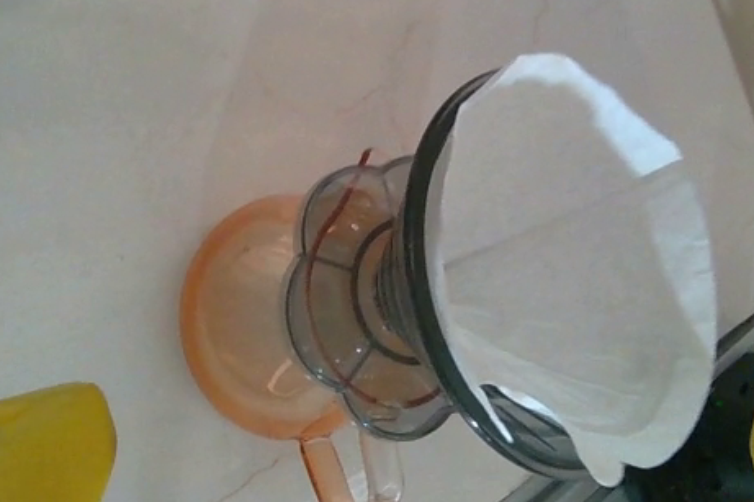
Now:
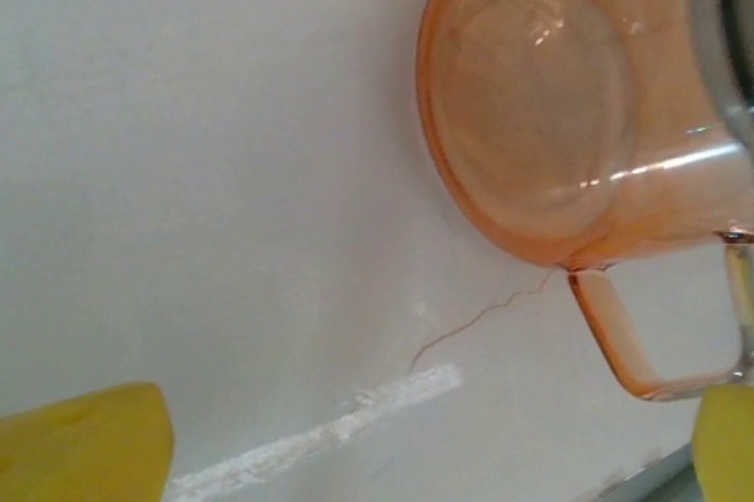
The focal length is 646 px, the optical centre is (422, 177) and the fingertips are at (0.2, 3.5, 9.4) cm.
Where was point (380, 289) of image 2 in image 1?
[170, 474]
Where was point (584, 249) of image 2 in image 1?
[310, 427]
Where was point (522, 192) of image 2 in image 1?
[269, 389]
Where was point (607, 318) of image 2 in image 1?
[325, 472]
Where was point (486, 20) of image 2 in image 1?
[240, 266]
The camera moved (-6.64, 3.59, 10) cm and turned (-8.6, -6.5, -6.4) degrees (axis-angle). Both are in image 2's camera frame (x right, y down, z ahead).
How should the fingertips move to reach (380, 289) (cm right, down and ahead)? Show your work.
Match in image 1: (170, 474)
Lens distortion: small
Corrected for the turn = (170, 474) rotated by (8.6, 6.5, 6.4) degrees = (238, 332)
Disparity in x = 238 - 380 = -142 px
Pixels from centre = 238 - 422 = -184 px
Depth = (focal length · move right - pixels from centre · move ahead) / disparity = (646 · (-6.64) - (-184) · 10) / (-142) = (-4289.44 - (-1840)) / (-142) = -2449.44 / (-142) = 17.2 cm
Right of the camera = (x - centre x) · depth / focal length = (380 - 422) · 17.2 / 646 = -1.1 cm
Down from the camera = (y - centre y) · depth / focal length = (289 - 177) · 17.2 / 646 = 3.0 cm
From the fingertips = (right, down, depth) - fingertips = (-1.1, 3.0, 17.2) - (0.2, 3.5, 9.4) = (-1.3, -0.5, 7.8) cm
Is that point where the fingertips would close? no
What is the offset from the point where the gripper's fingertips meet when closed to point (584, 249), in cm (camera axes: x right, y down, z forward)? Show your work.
Match in image 1: (310, 427)
Lens distortion: small
Corrected for the turn = (310, 427) rotated by (8.6, 6.5, 6.4) degrees = (367, 309)
Disparity in x = 367 - 584 = -217 px
Pixels from centre = 367 - 422 = -55 px
Depth = (focal length · move right - pixels from centre · move ahead) / disparity = (646 · (-6.64) - (-55) · 10) / (-217) = (-4289.44 - (-550)) / (-217) = -3739.44 / (-217) = 17.2 cm
Right of the camera = (x - centre x) · depth / focal length = (584 - 422) · 17.2 / 646 = 4.3 cm
Down from the camera = (y - centre y) · depth / focal length = (249 - 177) · 17.2 / 646 = 1.9 cm
From the fingertips = (right, down, depth) - fingertips = (4.3, 1.9, 17.2) - (0.2, 3.5, 9.4) = (4.1, -1.6, 7.8) cm
Is that point where the fingertips would close? no
